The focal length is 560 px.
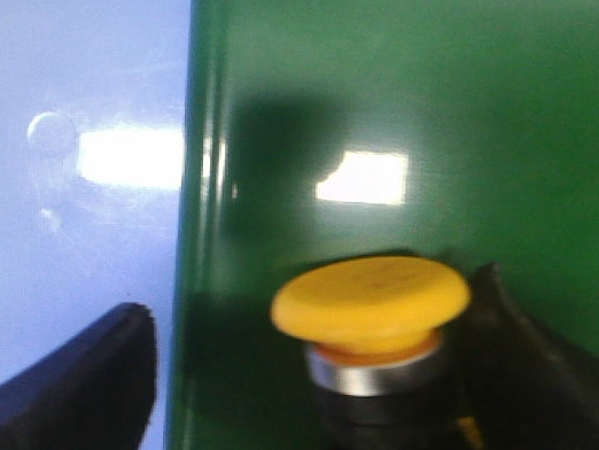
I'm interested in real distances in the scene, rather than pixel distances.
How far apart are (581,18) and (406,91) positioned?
4.4cm

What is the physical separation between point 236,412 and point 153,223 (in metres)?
0.053

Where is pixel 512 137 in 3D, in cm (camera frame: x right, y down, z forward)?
(5.0, -2.1, 13.2)

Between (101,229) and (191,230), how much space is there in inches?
1.27

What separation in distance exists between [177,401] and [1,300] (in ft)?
0.186

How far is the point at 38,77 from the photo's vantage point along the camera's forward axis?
0.146m

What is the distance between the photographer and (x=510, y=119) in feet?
0.433

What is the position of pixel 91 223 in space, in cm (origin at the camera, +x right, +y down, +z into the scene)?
(-5.5, -0.1, 15.1)

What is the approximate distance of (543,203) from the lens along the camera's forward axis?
0.134m

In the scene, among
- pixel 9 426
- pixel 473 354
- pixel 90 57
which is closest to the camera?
pixel 9 426

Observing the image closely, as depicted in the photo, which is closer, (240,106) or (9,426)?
(9,426)

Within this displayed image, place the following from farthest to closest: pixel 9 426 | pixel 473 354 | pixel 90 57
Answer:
pixel 90 57, pixel 473 354, pixel 9 426

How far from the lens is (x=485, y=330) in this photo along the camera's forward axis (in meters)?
0.113

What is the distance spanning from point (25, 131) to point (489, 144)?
117 millimetres

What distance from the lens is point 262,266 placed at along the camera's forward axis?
5.27 inches

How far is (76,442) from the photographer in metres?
0.091

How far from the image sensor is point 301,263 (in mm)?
134

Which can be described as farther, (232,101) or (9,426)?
(232,101)

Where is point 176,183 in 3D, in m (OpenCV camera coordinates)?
(-0.033, -0.011, 0.150)

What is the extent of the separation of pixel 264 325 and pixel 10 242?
0.072m

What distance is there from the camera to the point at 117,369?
0.104m

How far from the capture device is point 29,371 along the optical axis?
0.302 ft
